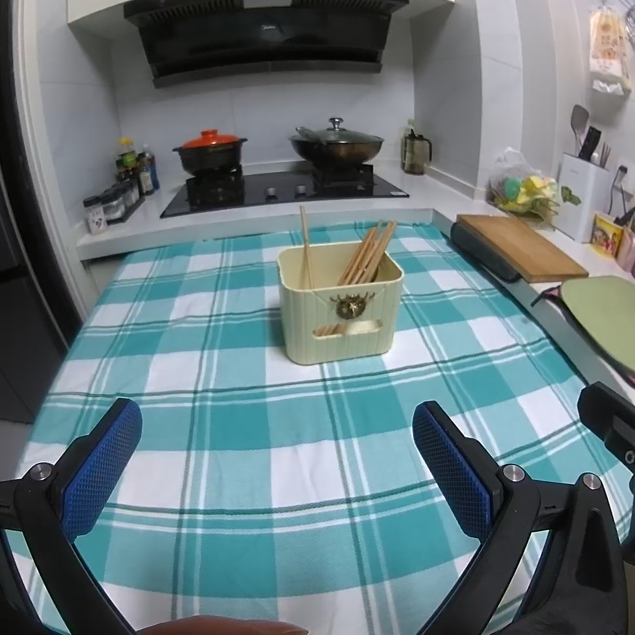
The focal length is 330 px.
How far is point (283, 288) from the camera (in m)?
0.402
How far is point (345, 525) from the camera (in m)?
0.263
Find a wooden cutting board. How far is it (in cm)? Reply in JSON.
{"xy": [530, 252], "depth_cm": 53.2}
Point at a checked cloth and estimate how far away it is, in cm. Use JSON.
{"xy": [276, 490], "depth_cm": 30.4}
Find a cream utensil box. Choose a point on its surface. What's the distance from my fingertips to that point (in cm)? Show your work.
Where the fingertips would meet: at (274, 394), depth ≈ 13.1 cm
Cream utensil box: at (366, 309), depth ≈ 40.7 cm
Ahead = object depth - fingertip depth = 40.7 - 13.1 = 27.6 cm
Right of the fingertips ≈ 11.8 cm
Down from the fingertips ≈ -3.5 cm
Straight-line distance = √(ahead² + right² + down²) = √(27.6² + 11.8² + (-3.5)²) = 30.2 cm
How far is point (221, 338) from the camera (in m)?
0.517
